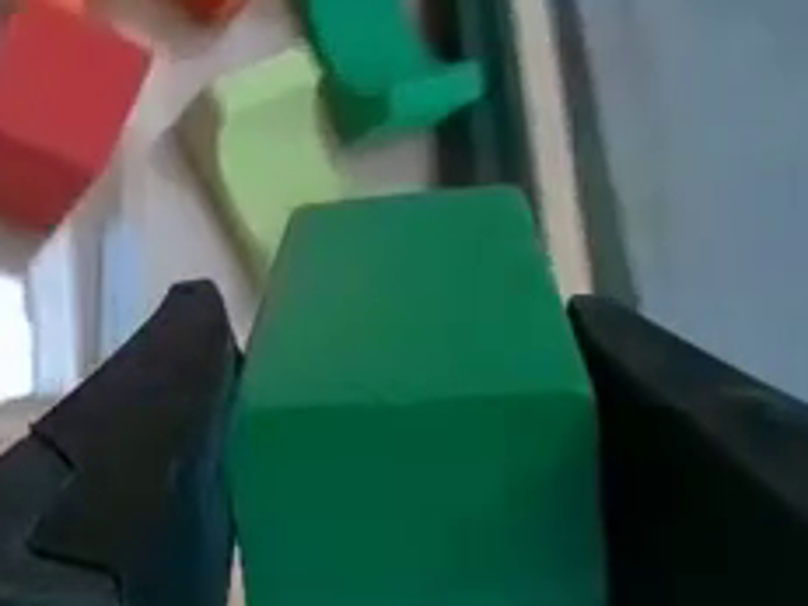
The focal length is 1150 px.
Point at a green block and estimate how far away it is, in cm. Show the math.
Position in the image: (414, 418)
Opposite edges: (228, 471), (595, 448)
Size in the image = sqrt((595 - 228)**2 + (471 - 448)**2) = 368 px
Physical size ~ 2.8 cm
Distance from the camera = focal length * physical size / size in the image = 1150 * 2.8 / 368 = 8.8 cm
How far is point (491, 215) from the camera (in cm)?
12.7
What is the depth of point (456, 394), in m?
0.087
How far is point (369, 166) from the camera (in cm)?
31.8
